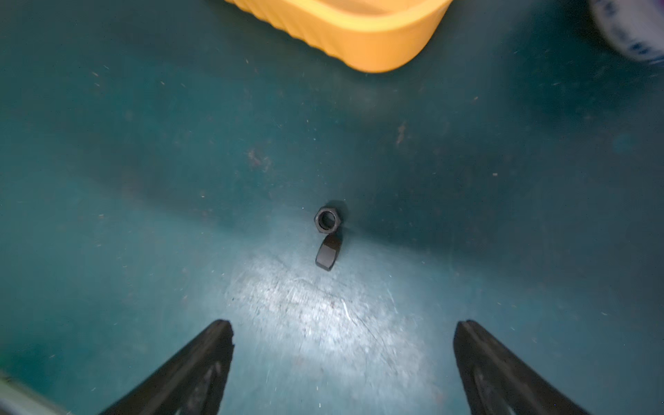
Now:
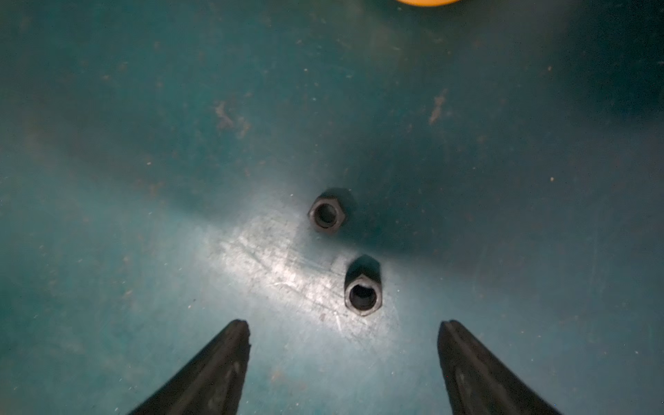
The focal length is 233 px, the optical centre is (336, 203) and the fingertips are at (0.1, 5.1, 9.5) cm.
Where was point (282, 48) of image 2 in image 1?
[291, 109]
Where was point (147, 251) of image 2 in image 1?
[199, 262]
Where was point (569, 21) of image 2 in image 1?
[484, 66]
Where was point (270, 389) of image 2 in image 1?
[294, 375]
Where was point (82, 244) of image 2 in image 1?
[153, 262]
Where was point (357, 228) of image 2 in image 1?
[352, 228]
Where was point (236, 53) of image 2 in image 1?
[261, 116]
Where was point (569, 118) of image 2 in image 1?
[498, 130]
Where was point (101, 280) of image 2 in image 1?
[165, 289]
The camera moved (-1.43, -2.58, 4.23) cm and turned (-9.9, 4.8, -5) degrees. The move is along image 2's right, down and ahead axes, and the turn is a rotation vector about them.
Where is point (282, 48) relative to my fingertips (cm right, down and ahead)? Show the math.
In image 1: (291, 109)
Lens distortion: small
Without the rotation = (291, 109) rotated by (9.9, -4.8, 5) degrees = (276, 51)
Disparity in x = 276 - 282 = -6 px, too small to triangulate
Depth ≈ 12.5 cm
Right of the camera ≈ -3.0 cm
Down from the camera ≈ -7.7 cm
From the fingertips = (right, down, depth) - fingertips = (-3.0, -7.7, 12.5) - (0.1, 5.1, 9.5) = (-3.1, -12.8, 3.0) cm
If I closed now, would that point be between the fingertips? no
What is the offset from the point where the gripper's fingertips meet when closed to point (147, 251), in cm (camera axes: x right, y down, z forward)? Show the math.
In image 1: (199, 262)
Lens distortion: small
Without the rotation = (199, 262) rotated by (9.9, -4.8, 5) degrees = (172, 209)
Disparity in y = 209 - 251 = -42 px
Pixels from centre = 209 - 203 = 6 px
Depth = (focal length · move down - pixels from centre · move ahead) / disparity = (233 · (-2.58) - 6 · 4.23) / (-42) = (-601.14 - 25.38) / (-42) = -626.52 / (-42) = 14.9 cm
Right of the camera ≈ -12.2 cm
Down from the camera ≈ 2.8 cm
From the fingertips = (right, down, depth) - fingertips = (-12.2, 2.8, 14.9) - (0.1, 5.1, 9.5) = (-12.3, -2.3, 5.4) cm
If I closed now, would that point be between the fingertips? no
